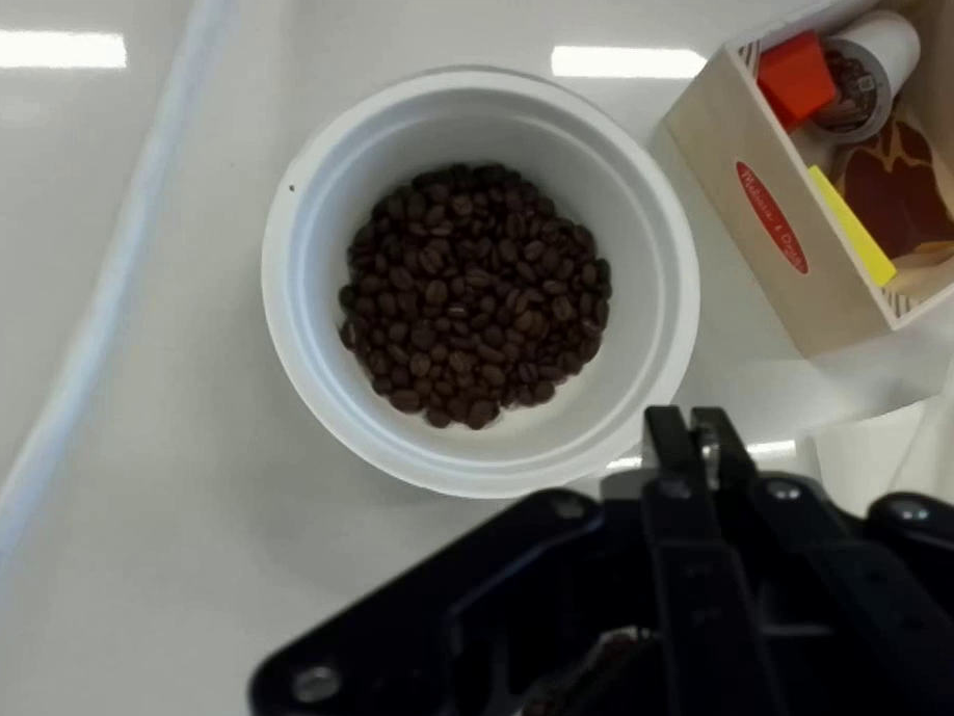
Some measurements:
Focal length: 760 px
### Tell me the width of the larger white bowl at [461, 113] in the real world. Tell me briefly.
To fit around the larger white bowl at [461, 113], the fingers should spread 15.4 cm.

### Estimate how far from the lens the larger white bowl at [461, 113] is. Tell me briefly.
The depth of the larger white bowl at [461, 113] is 28.3 cm.

